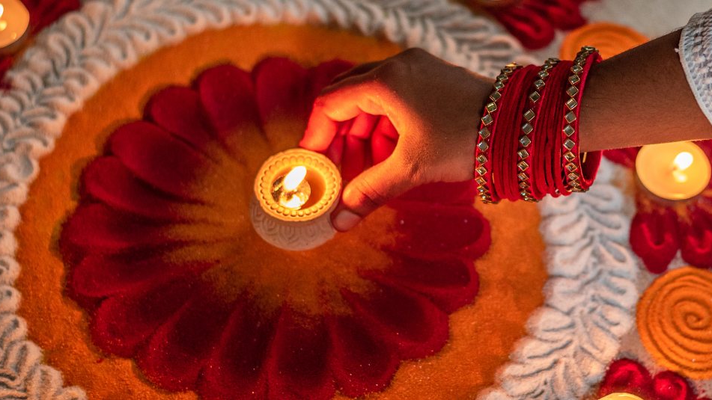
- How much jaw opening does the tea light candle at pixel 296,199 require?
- 40 mm
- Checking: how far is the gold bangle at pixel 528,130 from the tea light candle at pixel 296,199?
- 110 mm
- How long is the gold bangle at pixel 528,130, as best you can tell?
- 61 mm
